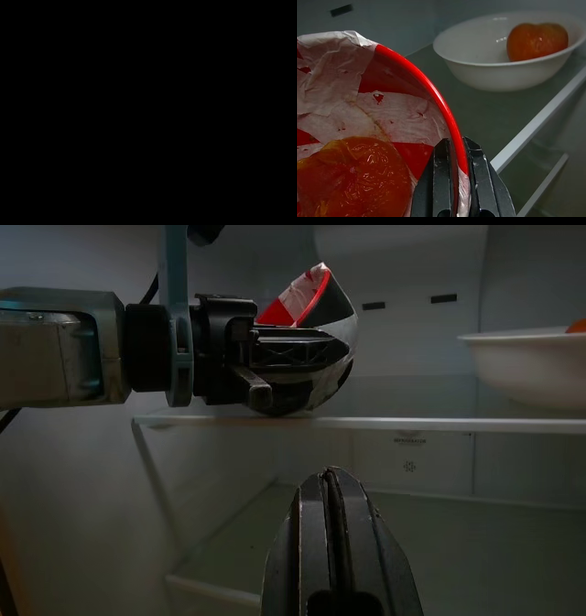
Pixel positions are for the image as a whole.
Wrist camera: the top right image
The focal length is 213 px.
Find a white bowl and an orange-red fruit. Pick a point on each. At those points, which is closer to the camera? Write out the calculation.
White bowl: pixel (491, 75), depth ≈ 21.7 cm
Orange-red fruit: pixel (351, 190), depth ≈ 11.4 cm
Compare the depths: 11.4 < 21.7
Closer to the camera: orange-red fruit
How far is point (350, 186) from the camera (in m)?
0.115
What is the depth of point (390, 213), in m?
0.114
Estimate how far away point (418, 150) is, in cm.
13.0
